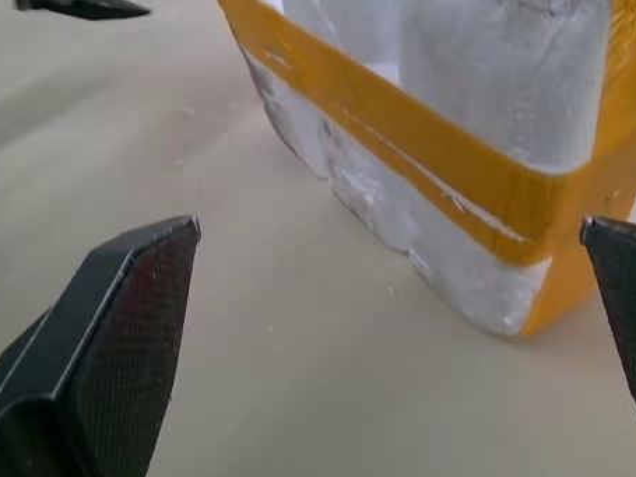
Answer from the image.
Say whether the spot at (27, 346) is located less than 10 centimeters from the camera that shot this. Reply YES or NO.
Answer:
YES
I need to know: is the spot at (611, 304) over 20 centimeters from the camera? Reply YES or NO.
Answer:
NO
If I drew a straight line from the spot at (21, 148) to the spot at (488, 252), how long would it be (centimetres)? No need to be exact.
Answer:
40 centimeters
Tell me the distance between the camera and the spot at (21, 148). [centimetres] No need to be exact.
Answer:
45 centimeters
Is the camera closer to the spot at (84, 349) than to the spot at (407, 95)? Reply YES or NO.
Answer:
YES
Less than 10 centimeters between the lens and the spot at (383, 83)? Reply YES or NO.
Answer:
NO
